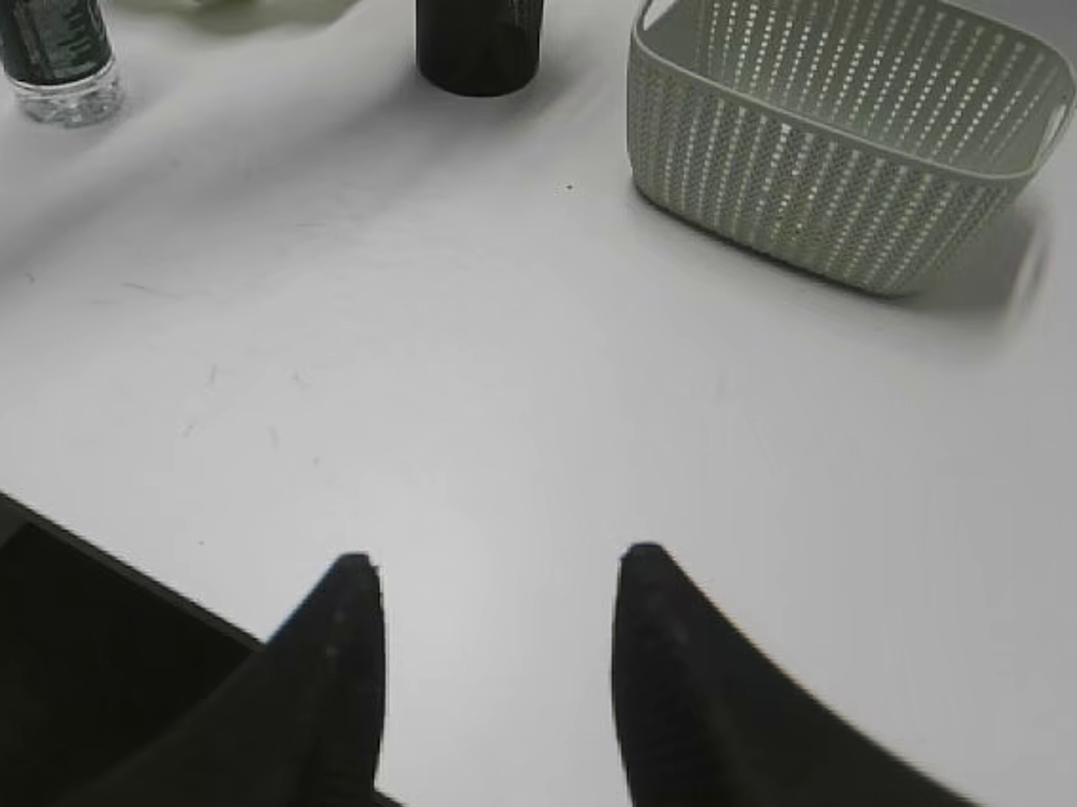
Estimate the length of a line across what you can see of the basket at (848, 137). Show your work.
Physical size ≈ 18.8 cm
Edges: (633, 45), (1021, 190)
Size in the image = √((1021 − 633)² + (190 − 45)²) = 414 px
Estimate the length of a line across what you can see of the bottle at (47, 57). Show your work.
Physical size ≈ 5.6 cm
Edges: (4, 71), (107, 40)
Size in the image = √((107 − 4)² + (71 − 40)²) = 108 px
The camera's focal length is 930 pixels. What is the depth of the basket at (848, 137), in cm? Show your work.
Depth = focal length × physical size / size in the image = 930 × 18.8 / 414 = 42.2 cm
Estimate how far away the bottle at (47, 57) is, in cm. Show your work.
Depth = focal length × physical size / size in the image = 930 × 5.6 / 108 = 48.2 cm
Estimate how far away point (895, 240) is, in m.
0.448
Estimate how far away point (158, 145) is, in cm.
52.4
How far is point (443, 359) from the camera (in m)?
0.442
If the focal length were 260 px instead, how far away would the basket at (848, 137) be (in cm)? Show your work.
Depth = focal length × physical size / size in the image = 260 × 18.8 / 414 = 11.8 cm
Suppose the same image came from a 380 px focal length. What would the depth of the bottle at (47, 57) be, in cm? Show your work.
Depth = focal length × physical size / size in the image = 380 × 5.6 / 108 = 19.7 cm
